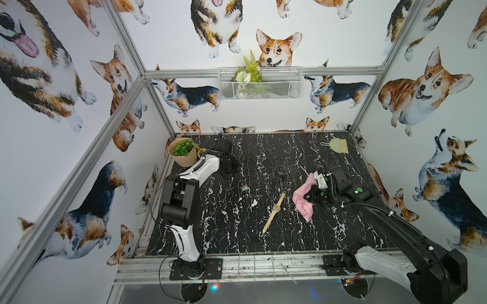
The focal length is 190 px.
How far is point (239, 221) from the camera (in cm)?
87.6
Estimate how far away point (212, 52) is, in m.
0.884
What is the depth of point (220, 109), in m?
1.139
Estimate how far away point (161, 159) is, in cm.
116.7
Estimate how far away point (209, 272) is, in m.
0.745
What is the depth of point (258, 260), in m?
0.781
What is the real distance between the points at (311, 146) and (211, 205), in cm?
68.2
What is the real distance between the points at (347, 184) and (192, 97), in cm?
89.5
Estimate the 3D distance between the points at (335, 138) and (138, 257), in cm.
121.0
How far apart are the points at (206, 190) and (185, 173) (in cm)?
45.2
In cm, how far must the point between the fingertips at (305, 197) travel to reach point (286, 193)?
17.3
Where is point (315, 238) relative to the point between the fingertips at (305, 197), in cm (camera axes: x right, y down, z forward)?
5.2, 18.5, 2.9
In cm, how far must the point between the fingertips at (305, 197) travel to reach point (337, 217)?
22.3
